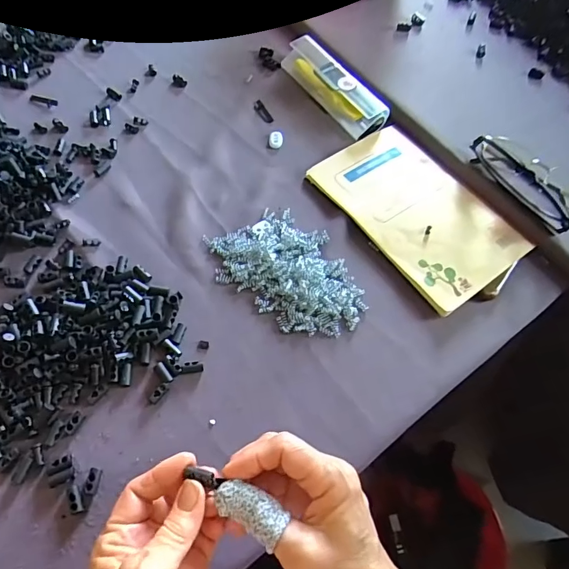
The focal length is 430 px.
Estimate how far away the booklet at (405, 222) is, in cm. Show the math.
Edge pixels: (333, 154), (497, 293)
True size: about 22.8 cm
Apparent size = sqrt((497 - 333)^2 + (293 - 154)^2) = 215 px
Distance = focal length * true size / apparent size = 430 * 22.8 / 215 = 45.6 cm
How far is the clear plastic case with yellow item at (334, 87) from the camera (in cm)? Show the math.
Edge pixels: (289, 44), (378, 129)
True size: about 14.9 cm
Apparent size = sqrt((378 - 289)^2 + (129 - 44)^2) = 123 px
Distance = focal length * true size / apparent size = 430 * 14.9 / 123 = 52.1 cm
